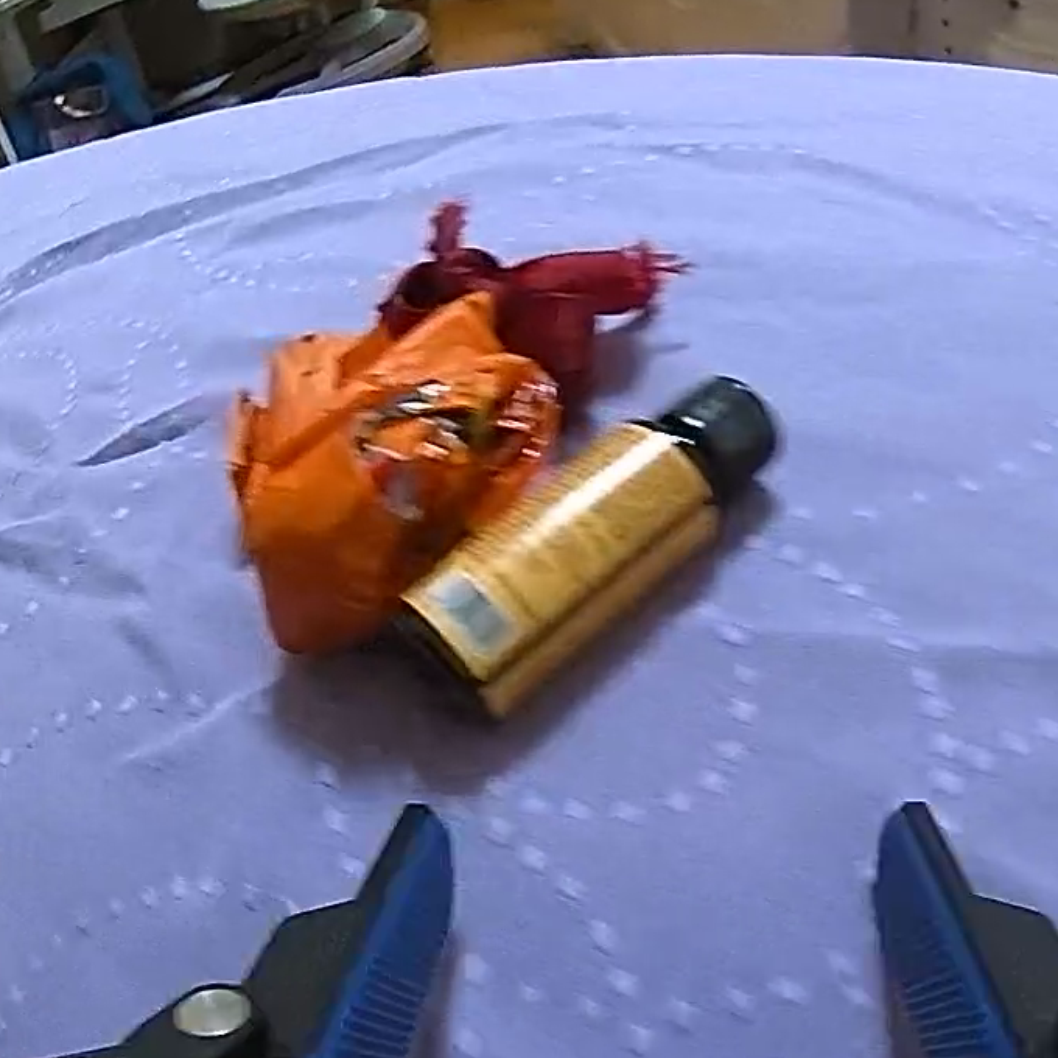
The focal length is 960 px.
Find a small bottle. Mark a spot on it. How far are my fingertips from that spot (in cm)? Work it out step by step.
Where the fingertips would meet: pixel (676, 854), depth ≈ 12.9 cm
Small bottle: pixel (529, 592), depth ≈ 13.7 cm
Forward = object depth − fingertip depth = 13.7 − 12.9 = 0.8 cm
Right of the fingertips ≈ -2.1 cm
Down from the fingertips ≈ -3.6 cm
Straight-line distance = √(forward² + right² + down²) = √(0.8² + (-2.1)² + (-3.6)²) = 4.2 cm
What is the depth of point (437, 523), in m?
0.14
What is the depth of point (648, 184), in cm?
25.5
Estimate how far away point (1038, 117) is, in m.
0.26
